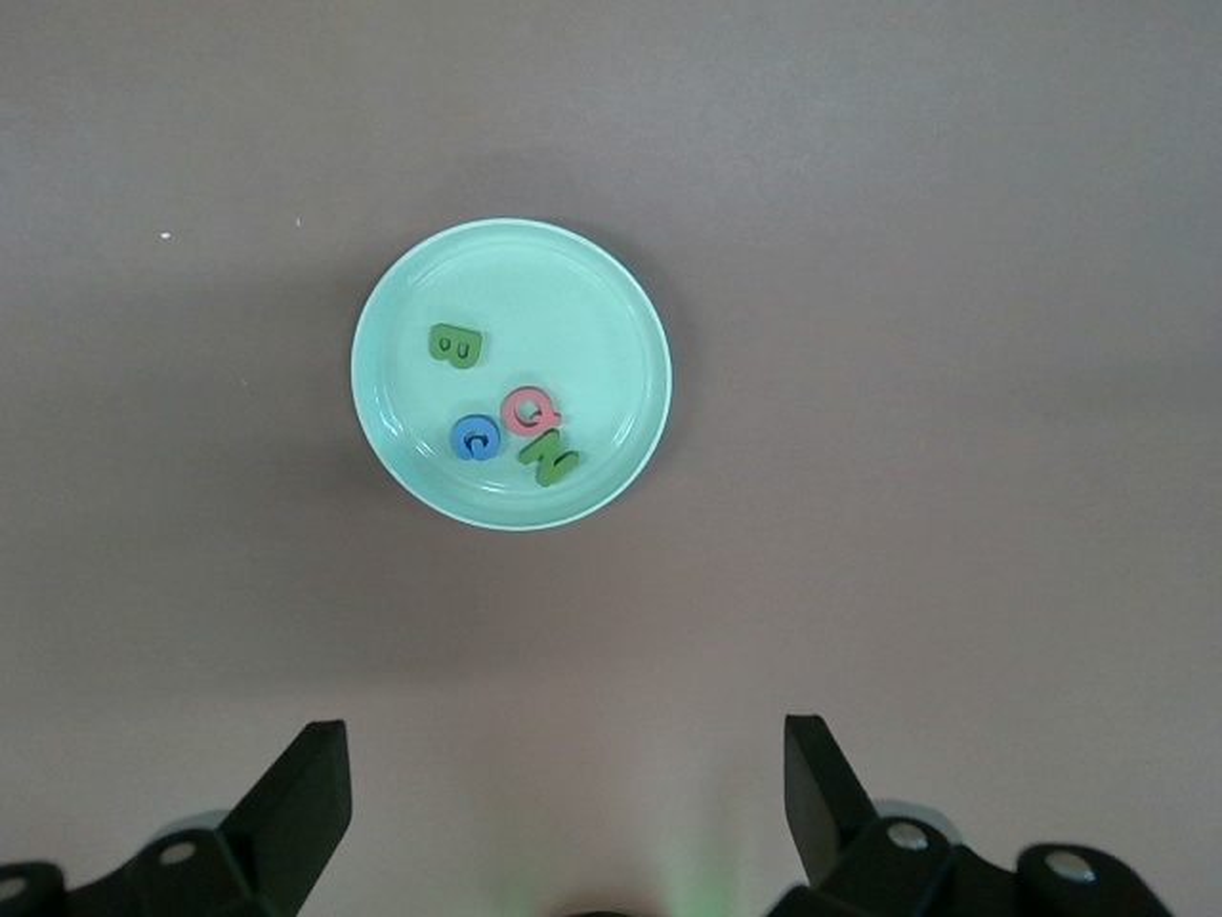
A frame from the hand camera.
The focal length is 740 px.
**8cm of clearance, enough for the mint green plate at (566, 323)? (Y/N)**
N

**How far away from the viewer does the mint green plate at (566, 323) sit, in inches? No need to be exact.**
Roughly 18in from the viewpoint.

